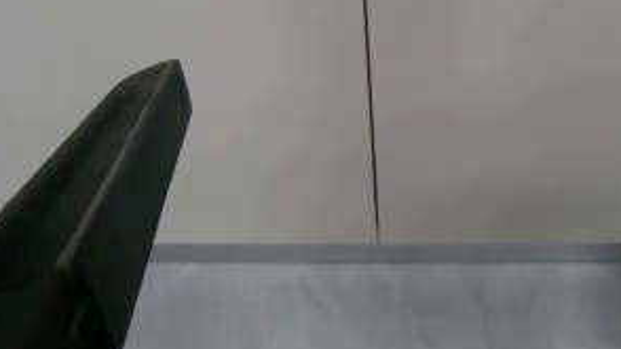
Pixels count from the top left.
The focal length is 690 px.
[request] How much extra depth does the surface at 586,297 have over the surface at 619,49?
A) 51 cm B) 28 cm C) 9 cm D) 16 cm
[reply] B) 28 cm
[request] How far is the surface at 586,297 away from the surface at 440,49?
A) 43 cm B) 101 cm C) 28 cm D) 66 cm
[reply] A) 43 cm
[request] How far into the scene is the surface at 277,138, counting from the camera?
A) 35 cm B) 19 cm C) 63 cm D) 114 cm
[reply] C) 63 cm
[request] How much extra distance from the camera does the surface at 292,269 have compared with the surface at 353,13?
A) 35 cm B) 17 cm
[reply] A) 35 cm
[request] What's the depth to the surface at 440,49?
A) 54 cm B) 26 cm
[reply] A) 54 cm
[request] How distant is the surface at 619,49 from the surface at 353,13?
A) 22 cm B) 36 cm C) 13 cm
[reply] A) 22 cm
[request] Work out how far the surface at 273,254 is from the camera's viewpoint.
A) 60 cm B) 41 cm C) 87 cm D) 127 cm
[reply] C) 87 cm
